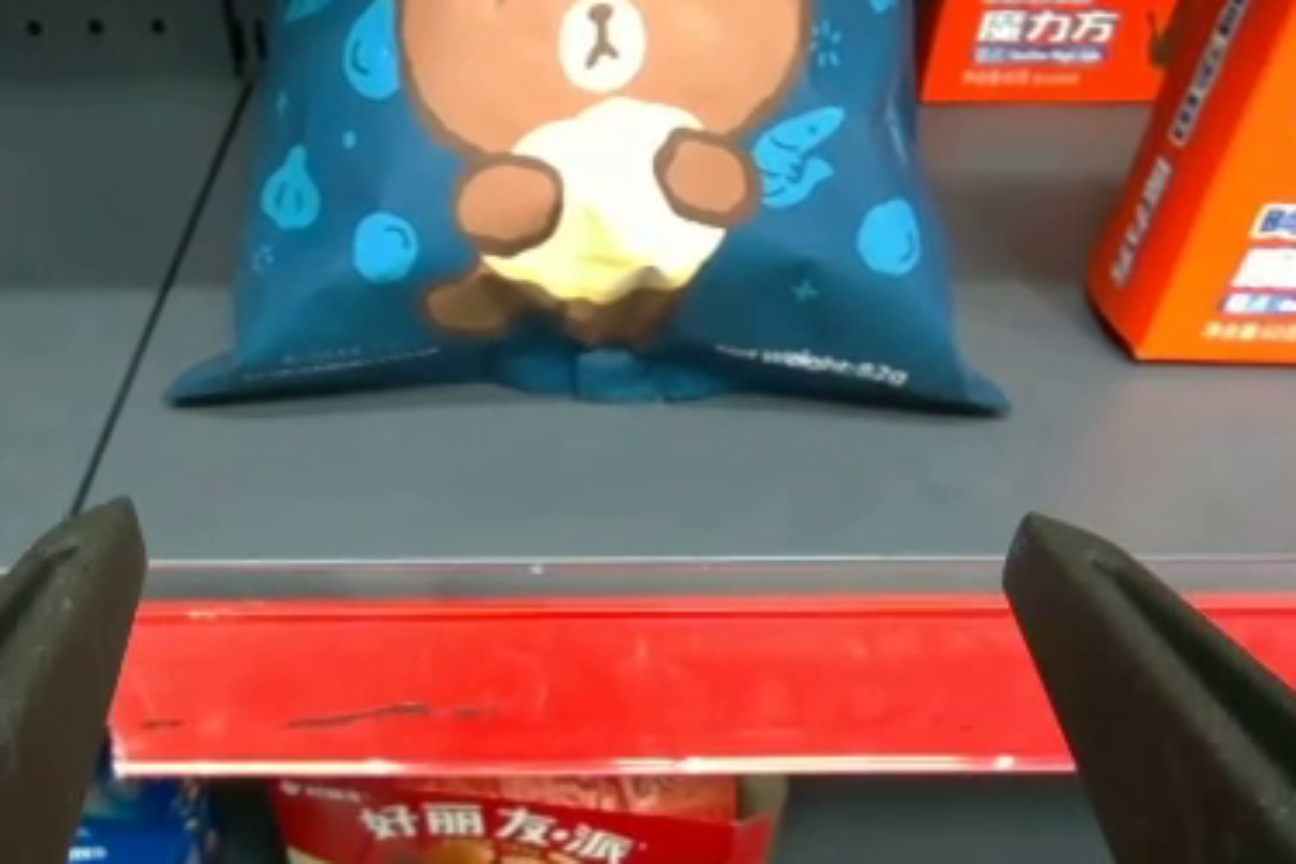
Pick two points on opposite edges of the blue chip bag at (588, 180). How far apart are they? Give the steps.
Real span ~ 15.0 cm
Edge pixels: (256, 176), (920, 184)
Span in pixels = sqrt((920 - 256)**2 + (184 - 176)**2) = 664 px
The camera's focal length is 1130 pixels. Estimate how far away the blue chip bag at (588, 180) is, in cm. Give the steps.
Distance from the camera = focal length * real span / span in pixels = 1130 * 15.0 / 664 = 25.5 cm
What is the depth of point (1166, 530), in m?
0.250
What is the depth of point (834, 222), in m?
0.240
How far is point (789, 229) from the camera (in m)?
0.239
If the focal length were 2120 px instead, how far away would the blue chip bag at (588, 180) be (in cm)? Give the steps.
Distance from the camera = focal length * real span / span in pixels = 2120 * 15.0 / 664 = 47.9 cm
